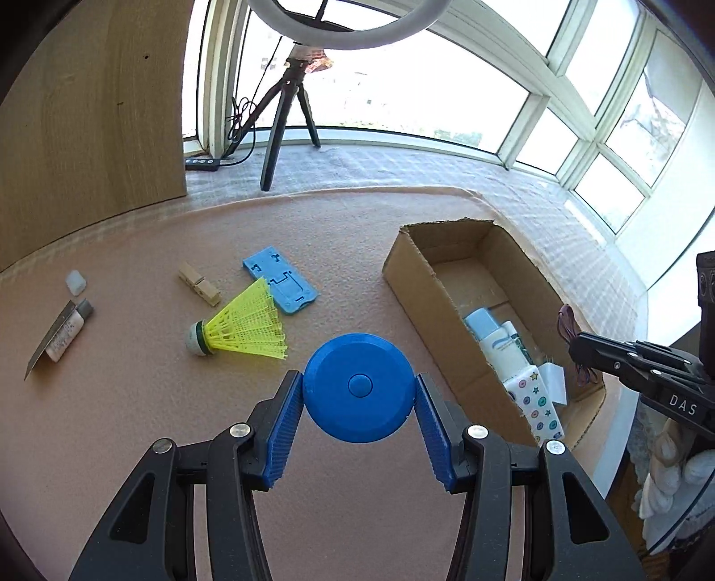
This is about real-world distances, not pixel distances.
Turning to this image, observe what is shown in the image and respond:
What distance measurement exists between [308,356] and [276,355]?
1.38 inches

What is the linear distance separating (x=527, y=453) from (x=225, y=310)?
192mm

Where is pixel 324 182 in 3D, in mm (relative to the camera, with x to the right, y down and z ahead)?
(-51, -182, 379)

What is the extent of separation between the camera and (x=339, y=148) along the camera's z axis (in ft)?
1.55

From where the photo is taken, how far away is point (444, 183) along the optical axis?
50.1 cm

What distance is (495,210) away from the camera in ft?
1.57

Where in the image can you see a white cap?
[75, 283]

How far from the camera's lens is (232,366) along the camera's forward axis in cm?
19.5

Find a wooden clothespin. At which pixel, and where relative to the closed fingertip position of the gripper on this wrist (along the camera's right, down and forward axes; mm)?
[200, 284], offset (-141, -53, 84)

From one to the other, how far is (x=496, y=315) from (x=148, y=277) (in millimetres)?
385

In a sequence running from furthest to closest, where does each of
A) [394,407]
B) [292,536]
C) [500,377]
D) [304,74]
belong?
[304,74]
[500,377]
[292,536]
[394,407]

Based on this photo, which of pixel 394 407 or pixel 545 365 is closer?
pixel 394 407

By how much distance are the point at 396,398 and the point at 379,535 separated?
0.13 m

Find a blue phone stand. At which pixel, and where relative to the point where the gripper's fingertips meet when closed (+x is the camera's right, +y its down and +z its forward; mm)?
(282,279), offset (-71, -58, 117)

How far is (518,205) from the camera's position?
576 mm

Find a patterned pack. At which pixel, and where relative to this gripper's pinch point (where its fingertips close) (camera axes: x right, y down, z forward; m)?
(534, 405), offset (0.142, 0.046, 0.048)

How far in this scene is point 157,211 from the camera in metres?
0.27

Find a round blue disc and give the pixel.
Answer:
(359, 387)

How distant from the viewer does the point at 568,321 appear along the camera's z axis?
14.6cm

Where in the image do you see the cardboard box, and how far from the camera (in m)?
(405, 277), 0.254 m

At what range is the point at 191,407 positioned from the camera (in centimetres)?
16.6

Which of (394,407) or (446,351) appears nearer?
(394,407)

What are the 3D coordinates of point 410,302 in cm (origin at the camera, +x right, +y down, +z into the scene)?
(4.8, -0.2, 25.8)
